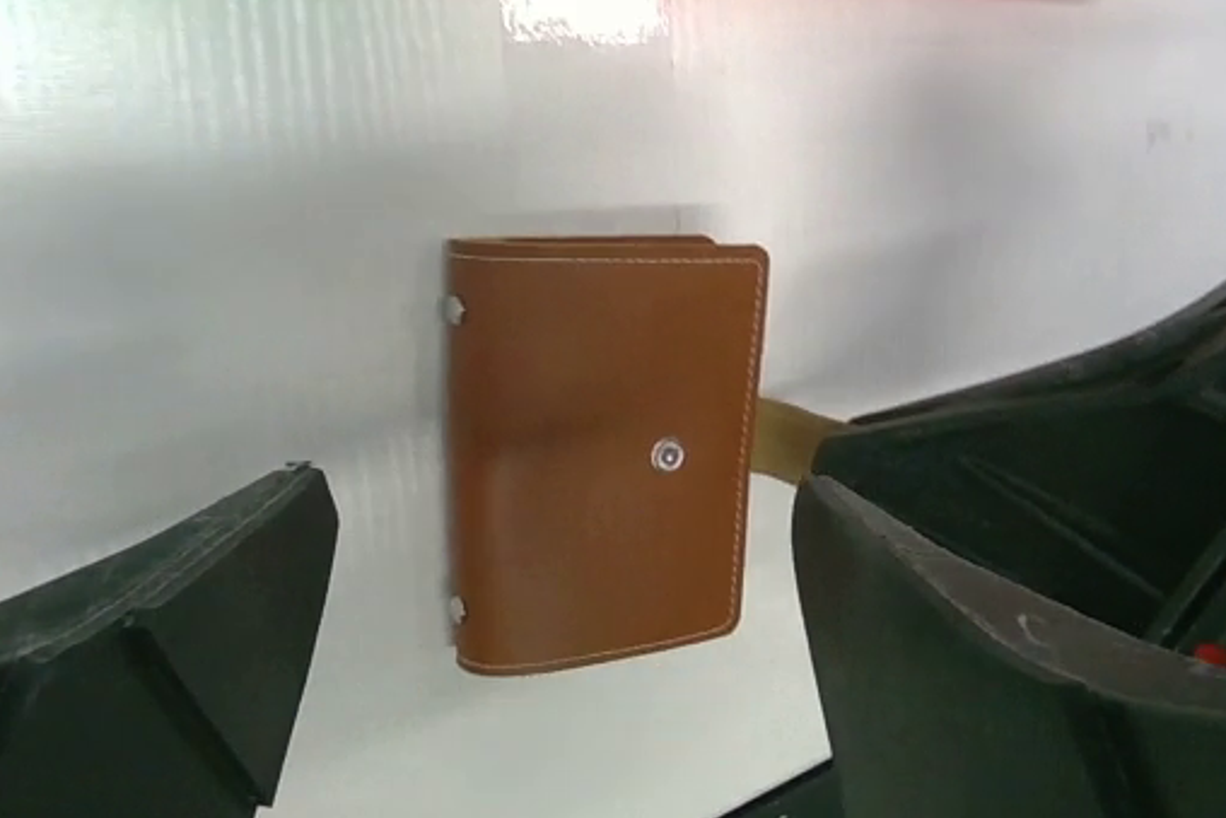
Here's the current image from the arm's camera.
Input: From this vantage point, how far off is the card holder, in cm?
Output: 22.1 cm
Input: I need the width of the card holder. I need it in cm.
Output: 7.5 cm
